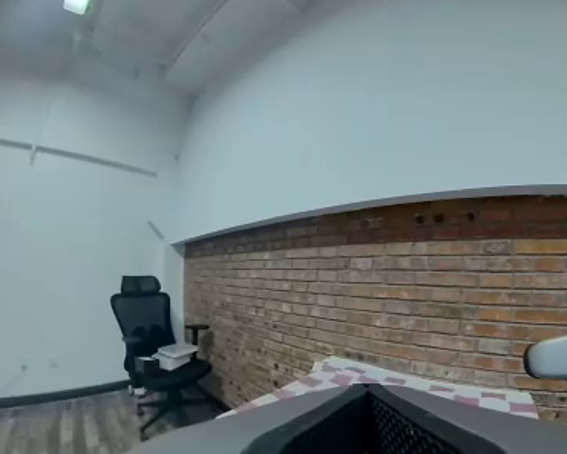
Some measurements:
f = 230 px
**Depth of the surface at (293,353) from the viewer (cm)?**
115.7 cm or so.

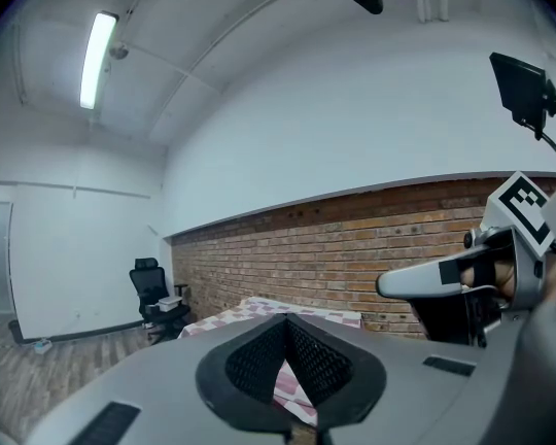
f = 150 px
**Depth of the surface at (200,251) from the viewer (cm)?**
174.1 cm or so.

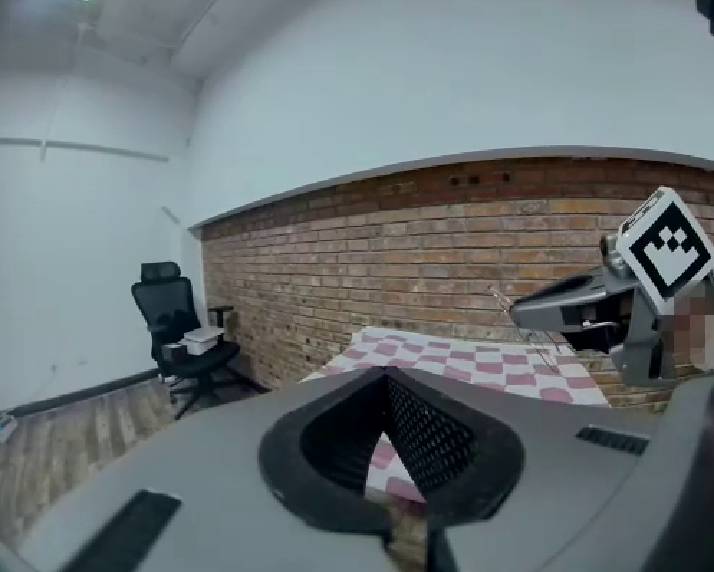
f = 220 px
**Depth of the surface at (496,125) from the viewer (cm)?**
49.2 cm or so.

